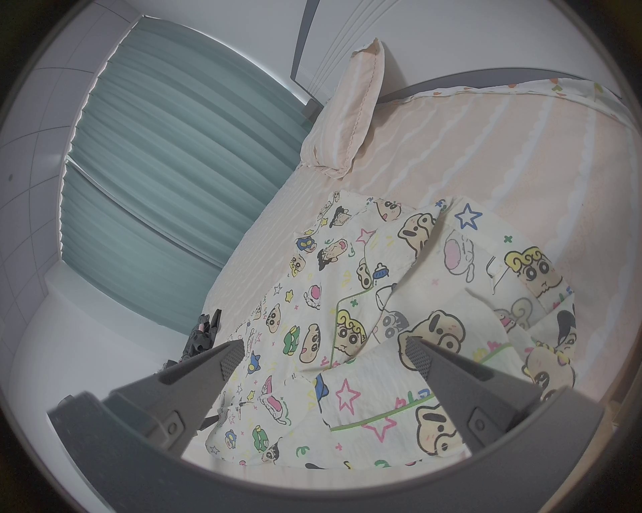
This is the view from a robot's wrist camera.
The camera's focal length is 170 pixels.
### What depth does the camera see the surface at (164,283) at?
Around 159.8 cm.

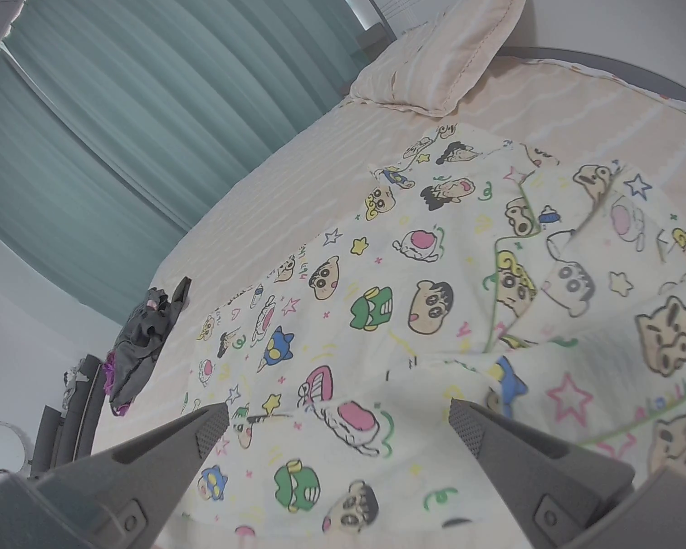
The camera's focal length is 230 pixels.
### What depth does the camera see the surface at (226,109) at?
Around 114.8 cm.

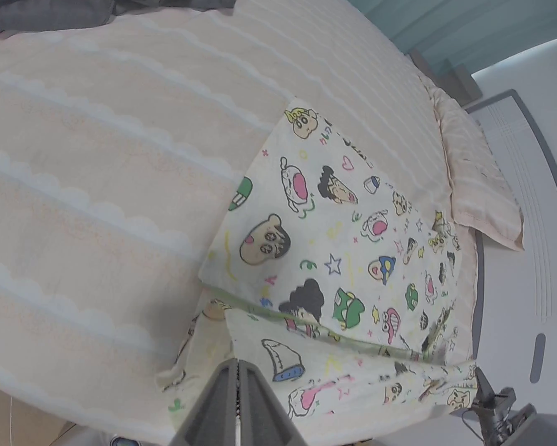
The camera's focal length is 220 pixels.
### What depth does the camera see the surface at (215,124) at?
Around 19.6 cm.

